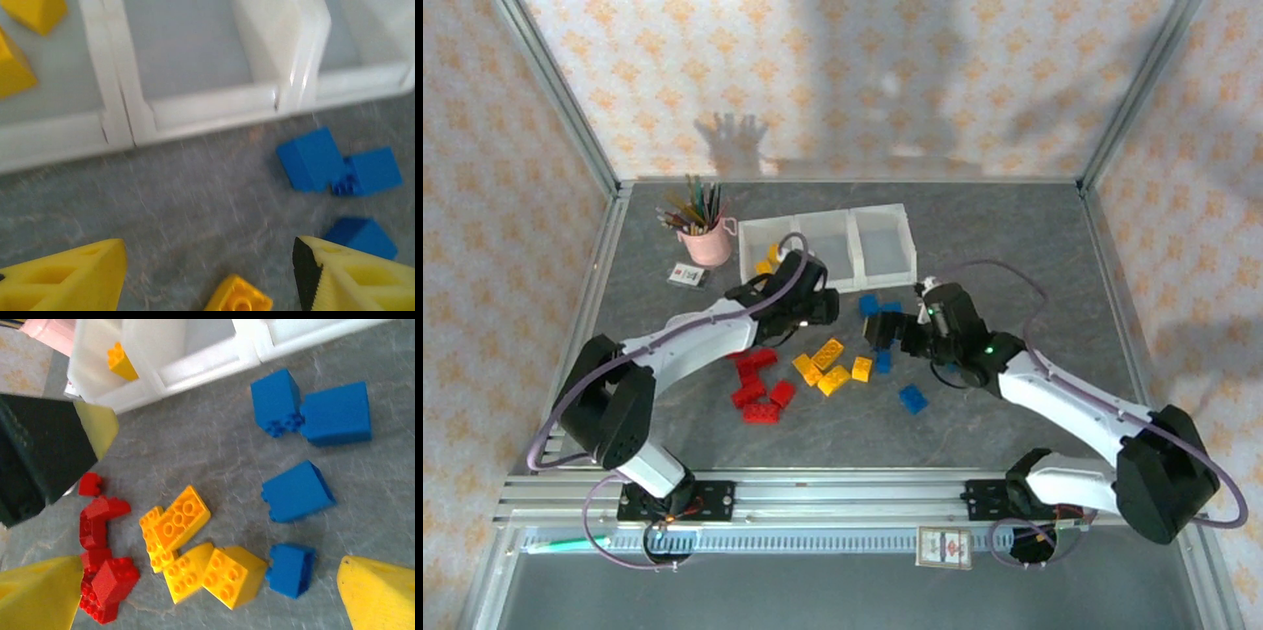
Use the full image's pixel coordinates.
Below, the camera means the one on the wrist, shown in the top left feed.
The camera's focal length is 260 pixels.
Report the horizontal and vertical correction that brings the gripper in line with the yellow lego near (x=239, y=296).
0.9 in to the right, then 3.5 in down
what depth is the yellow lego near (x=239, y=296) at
approx. 6.8 in
